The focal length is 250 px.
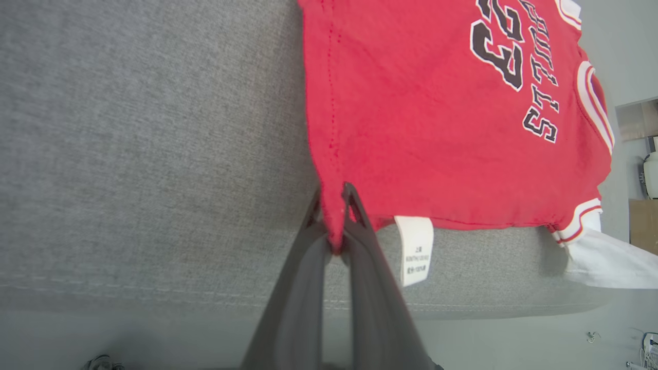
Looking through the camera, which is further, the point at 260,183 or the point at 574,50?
the point at 574,50

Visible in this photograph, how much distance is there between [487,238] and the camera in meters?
0.207

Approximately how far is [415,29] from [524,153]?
0.511 feet

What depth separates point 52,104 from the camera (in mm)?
86

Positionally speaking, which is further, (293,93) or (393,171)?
(393,171)

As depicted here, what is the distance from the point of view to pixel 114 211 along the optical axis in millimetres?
98

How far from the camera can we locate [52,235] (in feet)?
0.295

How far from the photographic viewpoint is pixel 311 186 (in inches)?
5.18

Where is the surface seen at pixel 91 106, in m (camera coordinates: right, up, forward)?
(-0.090, 0.026, 0.091)

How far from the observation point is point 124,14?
9.4cm

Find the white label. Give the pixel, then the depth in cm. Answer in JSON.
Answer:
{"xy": [416, 249], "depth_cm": 12.1}

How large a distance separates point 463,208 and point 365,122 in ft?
0.339

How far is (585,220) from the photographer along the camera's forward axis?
10.47 inches

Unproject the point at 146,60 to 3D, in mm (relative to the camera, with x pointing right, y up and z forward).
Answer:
(-74, 47, 98)

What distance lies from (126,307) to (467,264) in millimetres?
224

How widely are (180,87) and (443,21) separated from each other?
182mm

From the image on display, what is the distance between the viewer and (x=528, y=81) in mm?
236

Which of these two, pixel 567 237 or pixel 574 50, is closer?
pixel 567 237
